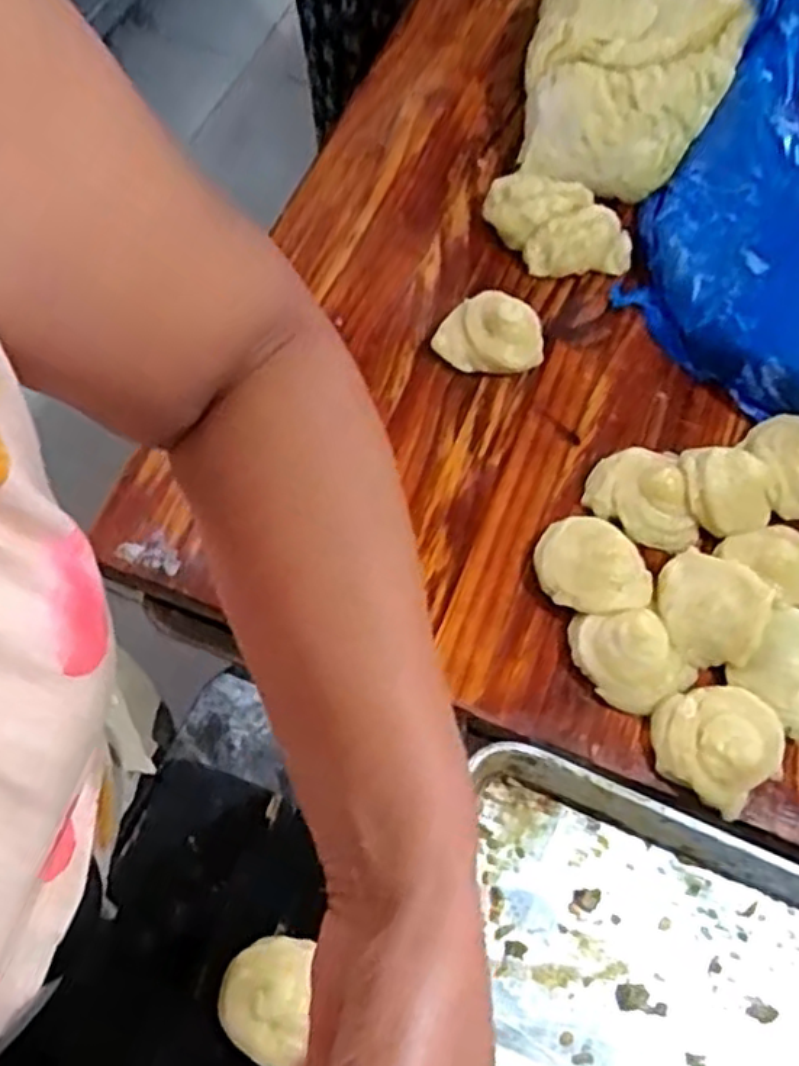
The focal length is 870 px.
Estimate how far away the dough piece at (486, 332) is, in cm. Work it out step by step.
Edges: (430, 340), (544, 339)
True size ≈ 8.9 cm
Apparent size = √((544 - 430)² + (340 - 339)²) = 114 px
Depth = focal length · true size / apparent size = 870 · 8.9 / 114 = 67.9 cm
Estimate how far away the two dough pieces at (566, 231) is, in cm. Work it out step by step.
Edges: (481, 213), (632, 247)
True size ≈ 12.8 cm
Apparent size = √((632 - 481)² + (247 - 213)²) = 155 px
Depth = focal length · true size / apparent size = 870 · 12.8 / 155 = 71.8 cm
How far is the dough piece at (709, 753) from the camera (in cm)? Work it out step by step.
Edges: (661, 702), (771, 779)
True size ≈ 8.8 cm
Apparent size = √((771 - 661)² + (779 - 702)²) = 134 px
Depth = focal length · true size / apparent size = 870 · 8.8 / 134 = 57.1 cm
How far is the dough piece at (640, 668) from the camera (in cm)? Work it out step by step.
Edges: (577, 615), (650, 715)
True size ≈ 8.4 cm
Apparent size = √((650 - 577)² + (715 - 615)²) = 124 px
Depth = focal length · true size / apparent size = 870 · 8.4 / 124 = 58.9 cm
